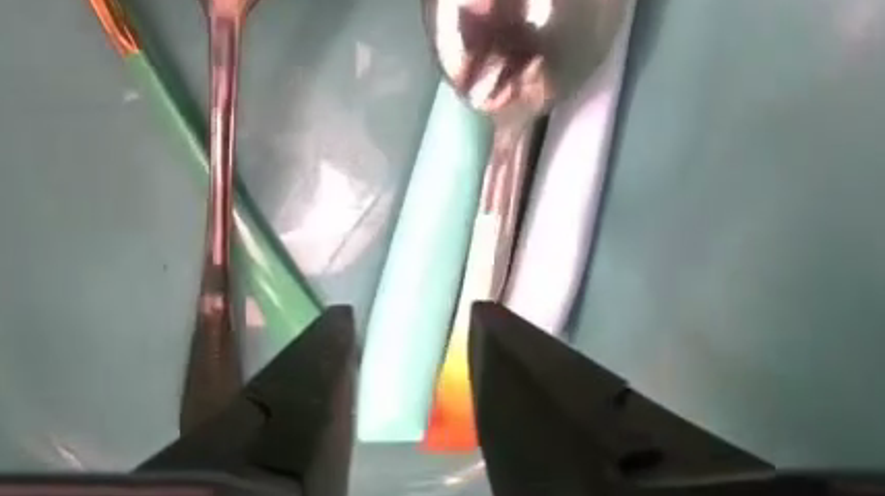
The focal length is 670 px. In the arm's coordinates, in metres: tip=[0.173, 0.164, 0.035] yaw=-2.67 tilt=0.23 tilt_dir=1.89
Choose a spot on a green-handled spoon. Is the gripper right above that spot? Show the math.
Green-handled spoon: at (422, 280)
Going straight down, the gripper lands at: (405, 191)
Error right in the picture ~ 0.004 m
Error up in the picture ~ -0.019 m
Picture right, in the arm's axes = (cos(yaw), sin(yaw)) = (cos(-2.67), sin(-2.67)) = (-0.891, -0.454)
Picture up, in the arm's axes = (-sin(yaw), cos(yaw)) = (0.454, -0.891)
Move = error right * picture right + error up * picture up = 0.004 * (-0.891, -0.454) + (-0.019) * (0.454, -0.891) = (-0.012, 0.015) m
New position = tip + move = (0.173, 0.164) + (-0.012, 0.015) = (0.161, 0.179) m
Length of the move = sqrt((-0.012)**2 + 0.015**2) = 0.019 m
Lined up (within 0.02 m)? 0.019 < 0.02, so yes
